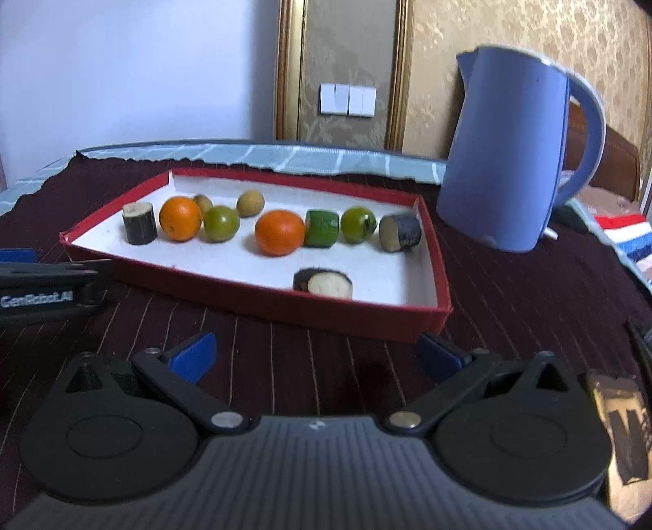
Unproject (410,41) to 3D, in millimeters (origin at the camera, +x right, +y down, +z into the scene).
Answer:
(289, -676, 734)

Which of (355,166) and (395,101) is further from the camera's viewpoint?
(395,101)

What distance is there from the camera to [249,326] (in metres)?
0.194

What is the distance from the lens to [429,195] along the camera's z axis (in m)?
0.411

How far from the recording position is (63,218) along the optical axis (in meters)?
0.311

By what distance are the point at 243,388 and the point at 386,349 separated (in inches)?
3.56

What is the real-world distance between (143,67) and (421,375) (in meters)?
1.113

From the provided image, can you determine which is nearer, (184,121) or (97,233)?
(97,233)

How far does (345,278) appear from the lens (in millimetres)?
182

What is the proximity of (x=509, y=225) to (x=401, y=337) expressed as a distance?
213 mm

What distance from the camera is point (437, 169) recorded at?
52.9 centimetres

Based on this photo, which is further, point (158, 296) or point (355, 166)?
point (355, 166)

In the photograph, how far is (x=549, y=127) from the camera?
0.764ft

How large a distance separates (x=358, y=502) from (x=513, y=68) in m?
0.355

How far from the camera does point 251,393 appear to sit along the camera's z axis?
6.00 inches

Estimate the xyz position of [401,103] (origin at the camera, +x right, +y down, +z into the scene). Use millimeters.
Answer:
(265, -493, 848)

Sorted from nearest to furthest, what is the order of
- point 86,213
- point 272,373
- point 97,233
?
1. point 272,373
2. point 97,233
3. point 86,213

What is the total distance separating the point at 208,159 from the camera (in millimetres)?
519

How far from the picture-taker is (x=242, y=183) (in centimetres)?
34.9

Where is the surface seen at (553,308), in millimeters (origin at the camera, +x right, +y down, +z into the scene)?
(215, 45, 213)

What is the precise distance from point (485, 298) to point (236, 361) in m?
0.200

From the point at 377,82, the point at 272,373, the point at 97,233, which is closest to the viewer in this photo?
the point at 272,373

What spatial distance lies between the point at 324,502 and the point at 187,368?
77 millimetres
